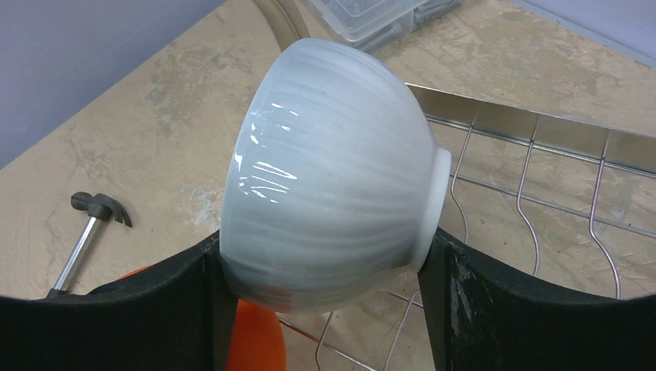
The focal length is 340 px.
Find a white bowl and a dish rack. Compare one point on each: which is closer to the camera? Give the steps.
White bowl: pixel (336, 185), depth: about 9.0 cm
Dish rack: pixel (597, 262), depth: about 21.8 cm
Comparison: 9.0 < 21.8
Answer: white bowl
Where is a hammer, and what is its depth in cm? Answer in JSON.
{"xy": [99, 205], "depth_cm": 29.9}
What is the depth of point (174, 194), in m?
0.307
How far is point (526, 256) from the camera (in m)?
0.228
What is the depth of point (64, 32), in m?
0.360
